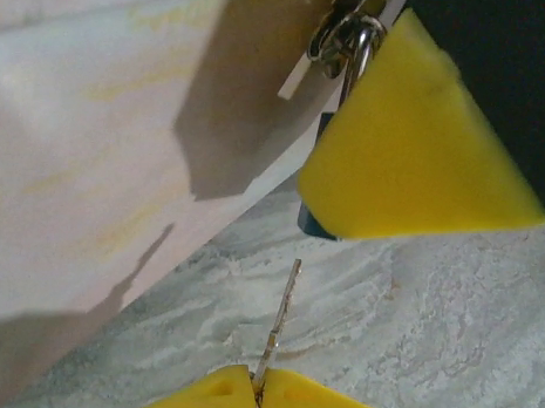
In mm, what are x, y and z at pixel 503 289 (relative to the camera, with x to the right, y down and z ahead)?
(109, 40, 220)

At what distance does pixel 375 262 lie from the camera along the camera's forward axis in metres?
0.19

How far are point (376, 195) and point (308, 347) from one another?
3.63 inches

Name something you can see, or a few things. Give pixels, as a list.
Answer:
- box (48, 154)

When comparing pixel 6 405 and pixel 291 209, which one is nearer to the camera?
pixel 6 405

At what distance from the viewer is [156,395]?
0.13 meters

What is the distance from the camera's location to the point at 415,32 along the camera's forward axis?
0.214 feet

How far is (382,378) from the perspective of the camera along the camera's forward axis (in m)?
0.16

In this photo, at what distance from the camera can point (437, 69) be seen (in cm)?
6.5

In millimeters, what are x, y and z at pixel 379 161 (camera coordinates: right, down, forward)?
(17, -7, 76)

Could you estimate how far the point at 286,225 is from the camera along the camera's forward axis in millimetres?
183

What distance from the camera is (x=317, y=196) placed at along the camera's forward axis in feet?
0.28

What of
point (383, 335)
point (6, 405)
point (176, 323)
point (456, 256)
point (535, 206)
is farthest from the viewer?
point (456, 256)

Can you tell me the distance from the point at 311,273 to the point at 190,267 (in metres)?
0.05

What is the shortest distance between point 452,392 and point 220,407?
0.13 metres

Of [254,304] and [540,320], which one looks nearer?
[254,304]

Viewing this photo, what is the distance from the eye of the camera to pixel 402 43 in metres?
0.07

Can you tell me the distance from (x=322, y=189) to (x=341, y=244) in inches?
4.26
